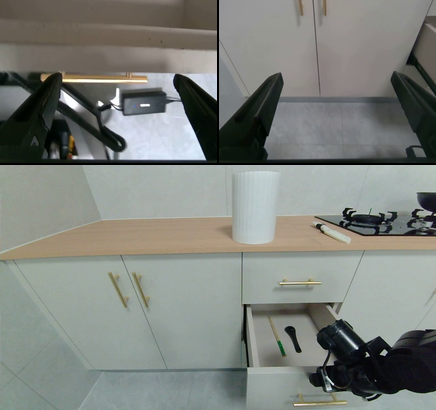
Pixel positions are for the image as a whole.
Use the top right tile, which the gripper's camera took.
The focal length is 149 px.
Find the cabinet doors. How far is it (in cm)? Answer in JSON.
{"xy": [318, 40], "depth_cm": 60.9}
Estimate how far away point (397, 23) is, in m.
0.560
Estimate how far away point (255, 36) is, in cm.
59.6
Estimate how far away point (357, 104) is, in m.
0.937
